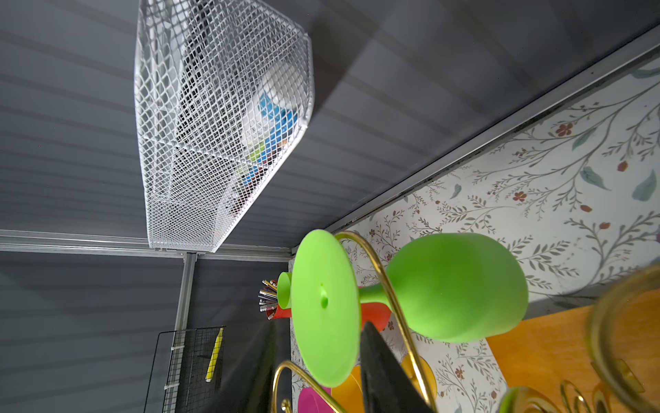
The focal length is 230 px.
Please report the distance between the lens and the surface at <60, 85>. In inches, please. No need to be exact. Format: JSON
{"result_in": 10}

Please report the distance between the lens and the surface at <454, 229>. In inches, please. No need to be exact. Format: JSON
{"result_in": 16}

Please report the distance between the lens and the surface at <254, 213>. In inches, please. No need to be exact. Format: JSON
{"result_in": 25}

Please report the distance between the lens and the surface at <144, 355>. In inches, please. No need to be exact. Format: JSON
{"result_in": 26}

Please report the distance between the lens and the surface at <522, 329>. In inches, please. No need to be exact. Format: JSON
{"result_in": 12}

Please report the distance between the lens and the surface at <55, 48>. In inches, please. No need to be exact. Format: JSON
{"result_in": 9}

